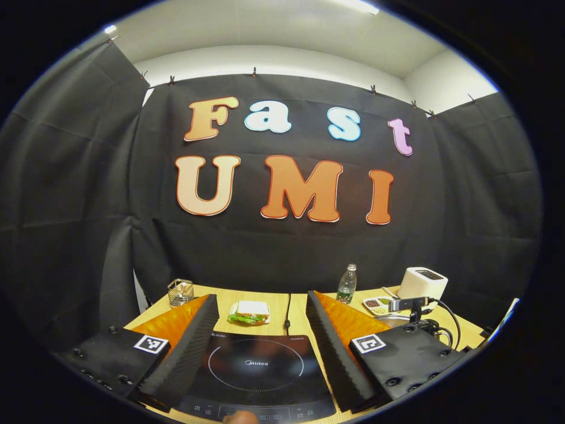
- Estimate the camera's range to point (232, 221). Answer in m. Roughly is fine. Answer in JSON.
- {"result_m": 0.85}
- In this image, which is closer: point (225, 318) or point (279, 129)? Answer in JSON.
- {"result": "point (225, 318)"}
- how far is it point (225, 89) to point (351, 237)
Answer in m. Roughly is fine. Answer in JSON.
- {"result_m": 1.14}
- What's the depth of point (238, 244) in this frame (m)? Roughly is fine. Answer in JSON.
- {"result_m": 0.85}
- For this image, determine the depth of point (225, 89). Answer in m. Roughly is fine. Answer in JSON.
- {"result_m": 0.82}
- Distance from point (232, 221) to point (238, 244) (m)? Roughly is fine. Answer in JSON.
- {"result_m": 0.12}
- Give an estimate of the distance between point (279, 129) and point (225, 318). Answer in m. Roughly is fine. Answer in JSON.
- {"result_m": 0.96}
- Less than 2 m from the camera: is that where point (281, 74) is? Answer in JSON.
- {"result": true}
